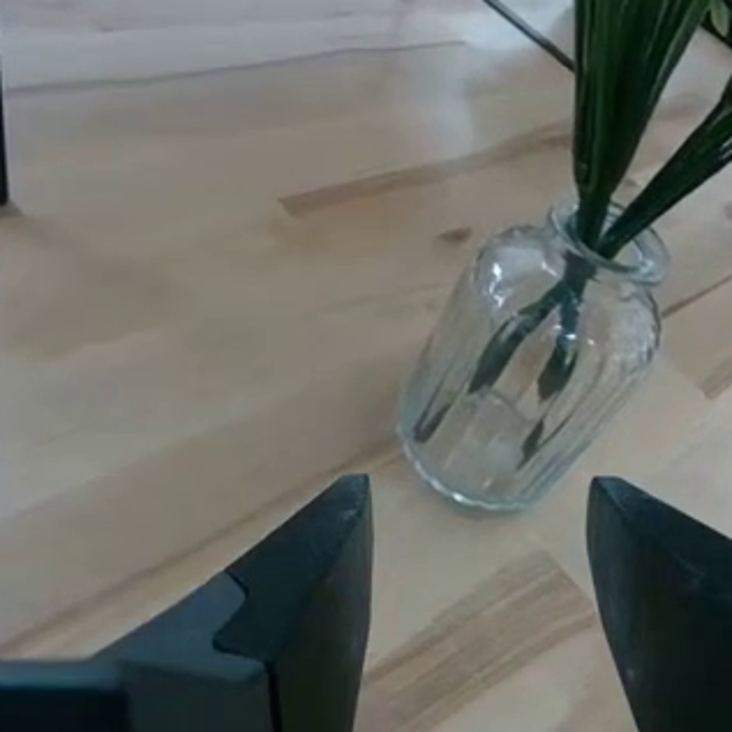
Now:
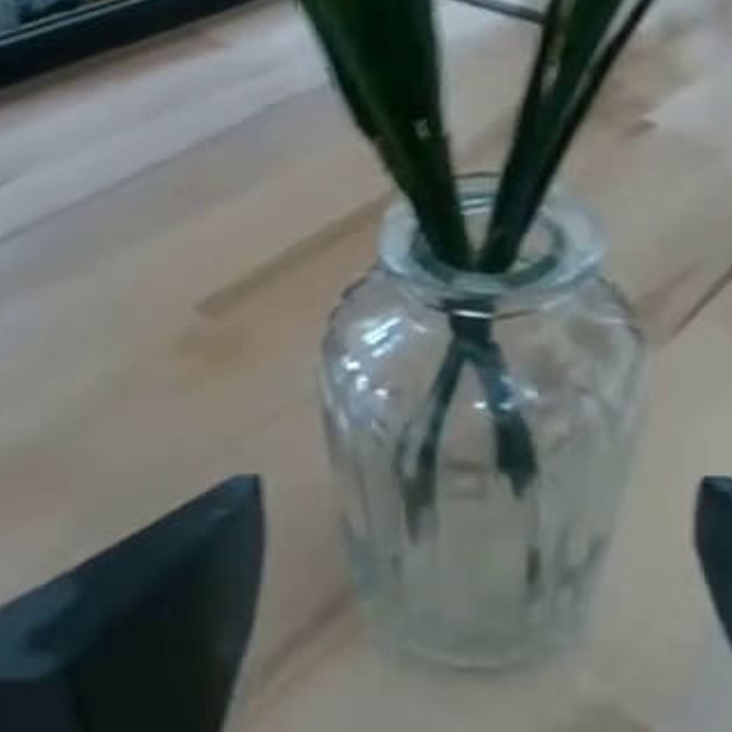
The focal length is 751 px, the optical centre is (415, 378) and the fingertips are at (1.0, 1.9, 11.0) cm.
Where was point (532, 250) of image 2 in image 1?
[625, 254]
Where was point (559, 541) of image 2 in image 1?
[553, 437]
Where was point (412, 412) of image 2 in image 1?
[516, 314]
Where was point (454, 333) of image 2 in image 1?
[564, 278]
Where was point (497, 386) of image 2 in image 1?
[572, 321]
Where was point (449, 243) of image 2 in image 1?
[586, 229]
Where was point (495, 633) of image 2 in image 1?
[484, 485]
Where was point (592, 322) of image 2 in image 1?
[639, 312]
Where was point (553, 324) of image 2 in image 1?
[619, 301]
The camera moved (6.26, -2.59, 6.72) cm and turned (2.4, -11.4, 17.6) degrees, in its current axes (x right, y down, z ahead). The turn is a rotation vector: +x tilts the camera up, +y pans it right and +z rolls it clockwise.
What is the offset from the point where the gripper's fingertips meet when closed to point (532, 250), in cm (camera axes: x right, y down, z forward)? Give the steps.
Same point in image 1: (625, 254)
Lens distortion: small
Corrected for the turn = (625, 254) rotated by (-2.4, 11.4, -17.6) degrees = (745, 193)
Shift in x = 745 - 532 = 213 px
Pixels from centre = 745 - 415 = 330 px
Depth = (focal length × move right - pixels from centre × move ahead) / shift = (751 × 6.26 - 330 × 6.72) / 213 = (4701.26 - 2217.6) / 213 = 2483.66 / 213 = 11.7 cm
Right of the camera = (x - centre x) × depth / focal length = (532 - 415) × 11.7 / 751 = 1.8 cm
Down from the camera = (y - centre y) × depth / focal length = (250 - 378) × 11.7 / 751 = -2.0 cm
Offset = (right, down, depth) - fingertips = (1.8, -2.0, 11.7) - (1.0, 1.9, 11.0) = (0.8, -3.9, 0.7) cm
Would the fingertips close on that exact spot? no
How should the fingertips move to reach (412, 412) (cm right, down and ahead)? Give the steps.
Same point in image 1: (516, 314)
Lens distortion: small
Corrected for the turn = (516, 314) rotated by (-2.4, 11.4, -17.6) degrees = (651, 291)
Shift in x = 651 - 412 = 239 px
Pixels from centre = 651 - 415 = 236 px
Depth = (focal length × move right - pixels from centre × move ahead) / shift = (751 × 6.26 - 236 × 6.72) / 239 = (4701.26 - 1585.92) / 239 = 3115.34 / 239 = 13.0 cm
Right of the camera = (x - centre x) × depth / focal length = (412 - 415) × 13.0 / 751 = -0.1 cm
Down from the camera = (y - centre y) × depth / focal length = (412 - 378) × 13.0 / 751 = 0.6 cm
Offset = (right, down, depth) - fingertips = (-0.1, 0.6, 13.0) - (1.0, 1.9, 11.0) = (-1.1, -1.3, 2.0) cm
Would the fingertips close on that exact spot? no
